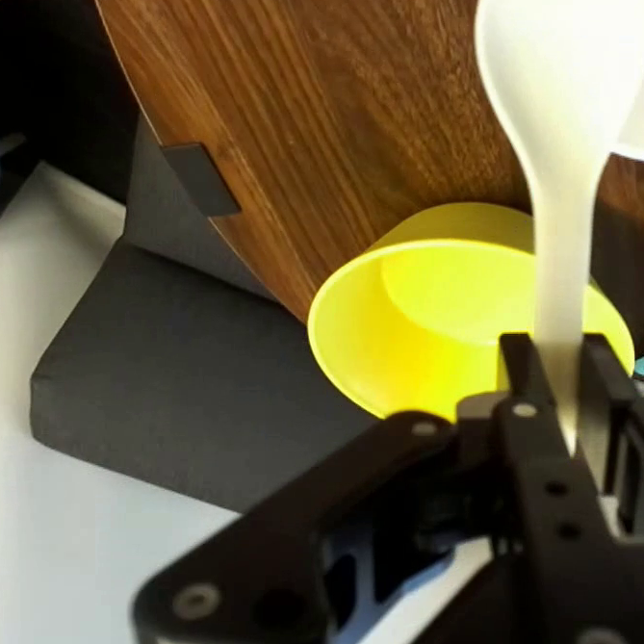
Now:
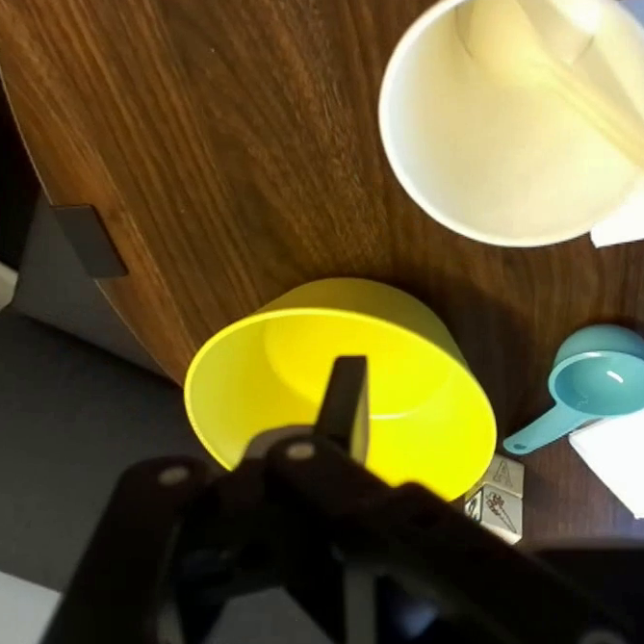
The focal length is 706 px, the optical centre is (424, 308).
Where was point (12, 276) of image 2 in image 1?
[121, 210]
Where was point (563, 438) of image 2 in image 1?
out of view
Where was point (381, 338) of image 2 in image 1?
[507, 266]
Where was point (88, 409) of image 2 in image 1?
[203, 334]
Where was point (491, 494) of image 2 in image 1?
hidden
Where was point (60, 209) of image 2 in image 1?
[169, 149]
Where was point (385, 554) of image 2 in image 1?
on the gripper
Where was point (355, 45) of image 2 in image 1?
out of view
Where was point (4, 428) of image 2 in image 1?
[130, 355]
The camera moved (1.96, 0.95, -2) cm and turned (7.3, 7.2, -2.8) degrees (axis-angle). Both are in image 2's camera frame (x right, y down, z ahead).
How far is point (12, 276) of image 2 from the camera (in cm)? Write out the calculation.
Match in image 1: (121, 210)
Lens distortion: small
Without the rotation = (121, 210) rotated by (-7.3, -7.2, 2.8) degrees = (17, 280)
Disparity in x = 17 − 12 = 5 px, too small to triangulate
Depth ≈ 181.4 cm
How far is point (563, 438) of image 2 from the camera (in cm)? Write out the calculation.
Match in image 1: out of view, so can't triangulate
Depth ≈ 47.8 cm
